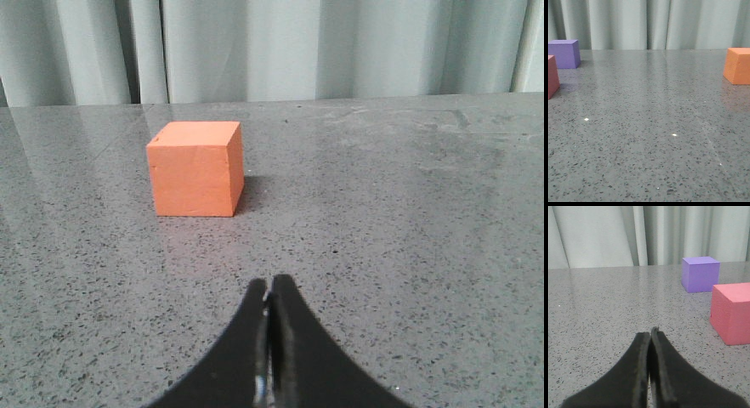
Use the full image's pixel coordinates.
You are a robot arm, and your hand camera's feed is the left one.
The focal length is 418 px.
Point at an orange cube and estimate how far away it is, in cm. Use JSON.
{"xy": [196, 168], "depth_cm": 31.0}
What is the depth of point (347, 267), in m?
0.265
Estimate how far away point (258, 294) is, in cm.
10.1
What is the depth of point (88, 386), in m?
0.193
